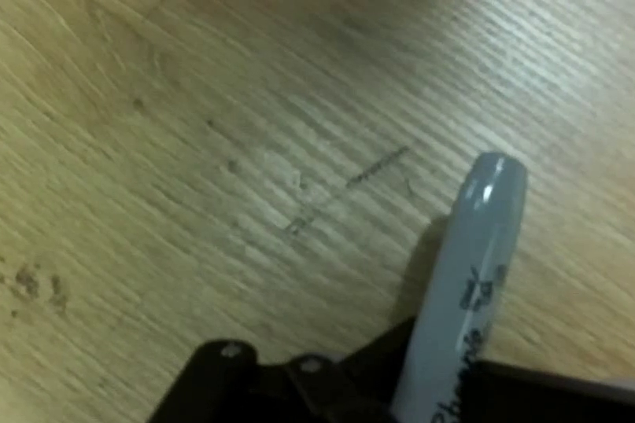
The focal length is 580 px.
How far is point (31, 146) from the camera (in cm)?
17.0
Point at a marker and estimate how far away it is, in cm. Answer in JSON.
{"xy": [474, 259], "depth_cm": 13.8}
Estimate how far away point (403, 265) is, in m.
0.164
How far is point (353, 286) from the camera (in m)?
0.163
